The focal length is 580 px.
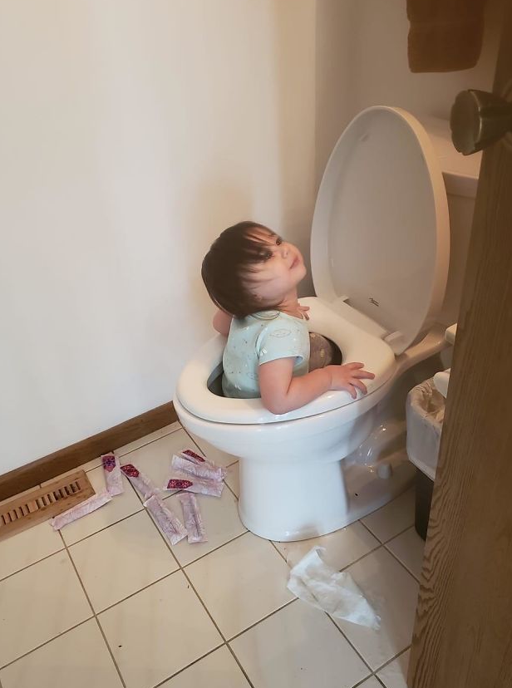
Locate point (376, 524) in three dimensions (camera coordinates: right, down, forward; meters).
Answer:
(0.27, 0.41, 1.33)

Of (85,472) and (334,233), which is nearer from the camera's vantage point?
(334,233)

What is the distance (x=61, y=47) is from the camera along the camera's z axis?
1.09 metres

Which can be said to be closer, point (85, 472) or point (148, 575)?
point (148, 575)

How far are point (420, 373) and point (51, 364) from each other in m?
0.86

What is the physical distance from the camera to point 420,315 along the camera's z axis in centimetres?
108

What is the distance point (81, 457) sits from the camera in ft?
5.11

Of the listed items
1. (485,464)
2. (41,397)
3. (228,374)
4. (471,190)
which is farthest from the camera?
(41,397)

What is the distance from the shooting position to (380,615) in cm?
115

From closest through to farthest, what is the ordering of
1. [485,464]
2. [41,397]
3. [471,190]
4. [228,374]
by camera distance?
[485,464] → [471,190] → [228,374] → [41,397]

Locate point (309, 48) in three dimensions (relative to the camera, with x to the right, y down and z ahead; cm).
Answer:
(12, -68, 134)

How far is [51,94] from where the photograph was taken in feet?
3.66

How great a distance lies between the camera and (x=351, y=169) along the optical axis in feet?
3.85

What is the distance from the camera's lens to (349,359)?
1.13 metres

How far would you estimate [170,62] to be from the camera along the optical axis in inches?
47.4

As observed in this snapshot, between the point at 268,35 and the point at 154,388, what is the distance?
3.01ft

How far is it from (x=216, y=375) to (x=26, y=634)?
0.66m

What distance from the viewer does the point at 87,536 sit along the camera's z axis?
138cm

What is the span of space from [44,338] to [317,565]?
797 mm

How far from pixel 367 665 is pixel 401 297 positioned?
0.69 meters

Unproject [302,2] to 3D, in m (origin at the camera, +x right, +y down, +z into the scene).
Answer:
(0.10, -0.75, 1.28)

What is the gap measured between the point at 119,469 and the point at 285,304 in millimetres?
714
